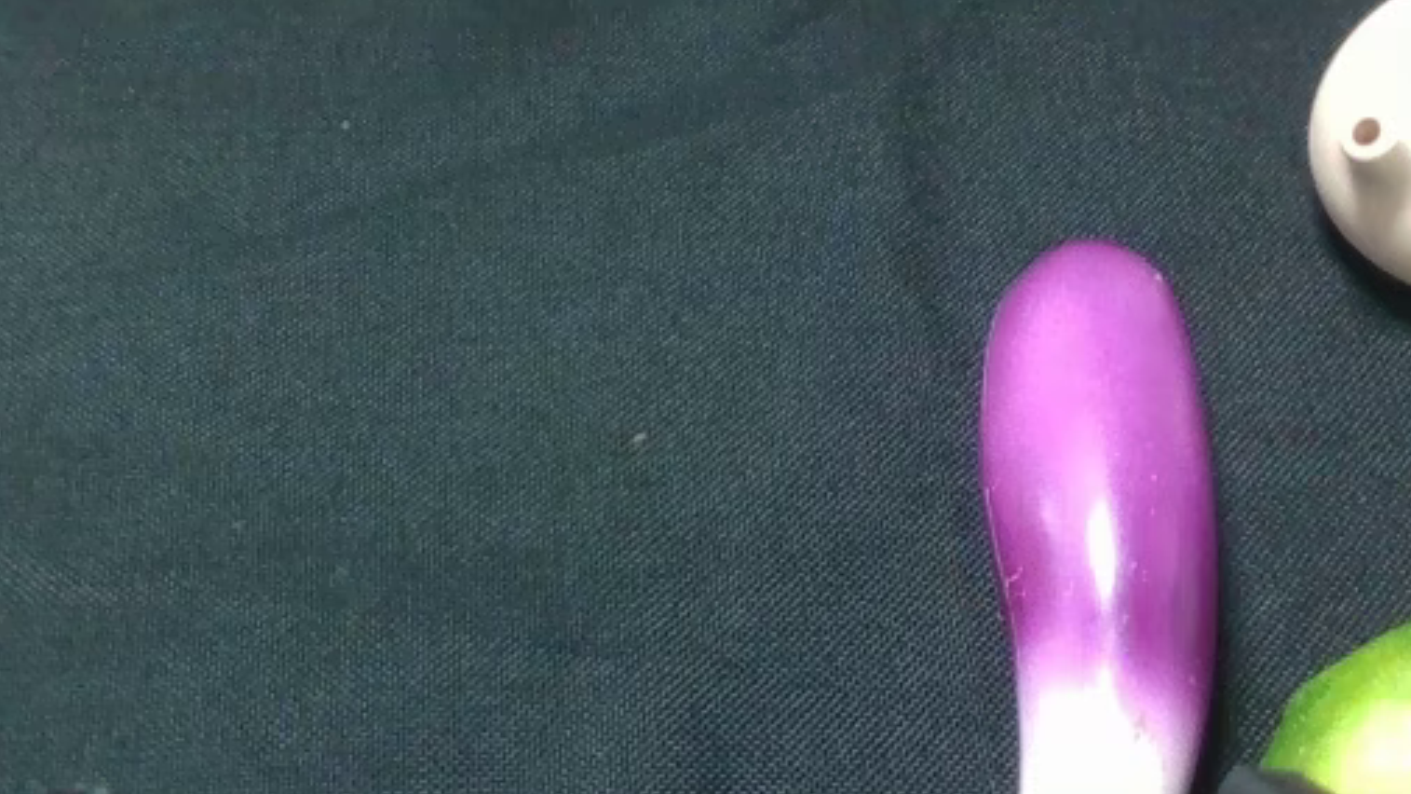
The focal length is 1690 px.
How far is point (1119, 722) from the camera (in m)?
0.347
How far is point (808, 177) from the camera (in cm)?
46.4
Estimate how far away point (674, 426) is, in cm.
42.3
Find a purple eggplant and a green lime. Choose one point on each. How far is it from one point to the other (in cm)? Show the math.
Purple eggplant: at (1099, 454), depth ~ 36.9 cm
Green lime: at (1384, 728), depth ~ 32.4 cm
Offset in the image plane ~ 6.6 cm
Depth offset = 36.9 - 32.4 = 4.5 cm
Total distance = sqrt(offset in the image plane**2 + depth offset**2) = sqrt(6.6**2 + 4.5**2) = 8.0 cm
